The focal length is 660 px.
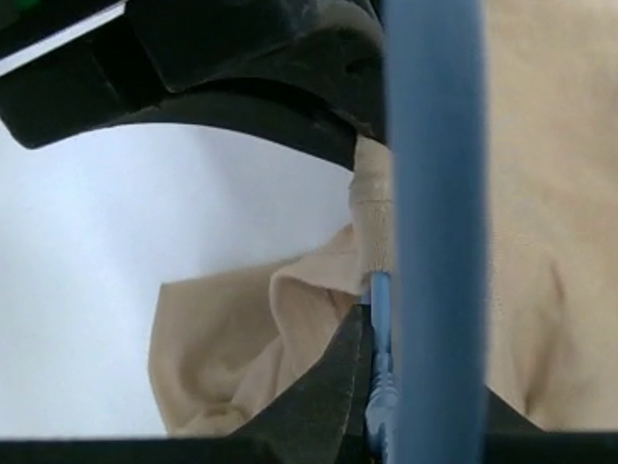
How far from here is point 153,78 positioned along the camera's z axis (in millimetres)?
103

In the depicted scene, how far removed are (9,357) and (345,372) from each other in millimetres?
267

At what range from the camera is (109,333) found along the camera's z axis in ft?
1.039

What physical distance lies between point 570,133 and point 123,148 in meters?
0.232

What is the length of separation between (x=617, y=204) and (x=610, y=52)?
0.051m

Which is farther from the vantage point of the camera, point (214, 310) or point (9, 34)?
point (214, 310)

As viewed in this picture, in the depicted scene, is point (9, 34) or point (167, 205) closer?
point (9, 34)

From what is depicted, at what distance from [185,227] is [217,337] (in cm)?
7.1

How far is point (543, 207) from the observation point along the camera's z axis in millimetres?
206

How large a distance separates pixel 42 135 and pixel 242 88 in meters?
0.039

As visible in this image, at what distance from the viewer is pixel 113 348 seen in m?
0.314

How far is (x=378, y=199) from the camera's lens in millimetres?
149

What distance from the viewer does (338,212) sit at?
0.309 meters

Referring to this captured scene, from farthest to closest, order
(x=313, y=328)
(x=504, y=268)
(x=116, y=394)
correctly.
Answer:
(x=116, y=394) > (x=313, y=328) > (x=504, y=268)

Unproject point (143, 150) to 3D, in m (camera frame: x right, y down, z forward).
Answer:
(-0.083, -0.042, 0.351)

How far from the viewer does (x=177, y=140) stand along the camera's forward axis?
34.8 centimetres

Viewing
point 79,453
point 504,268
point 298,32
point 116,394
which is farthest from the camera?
point 116,394

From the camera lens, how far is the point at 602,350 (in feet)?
0.671

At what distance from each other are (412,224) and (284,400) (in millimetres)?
46

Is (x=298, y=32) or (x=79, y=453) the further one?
(x=298, y=32)

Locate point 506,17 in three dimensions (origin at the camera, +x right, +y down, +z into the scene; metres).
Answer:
(0.066, -0.071, 0.212)

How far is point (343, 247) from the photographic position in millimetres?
247

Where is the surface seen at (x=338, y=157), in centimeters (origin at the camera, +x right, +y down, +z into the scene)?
(0.7, -1.8, 15.8)
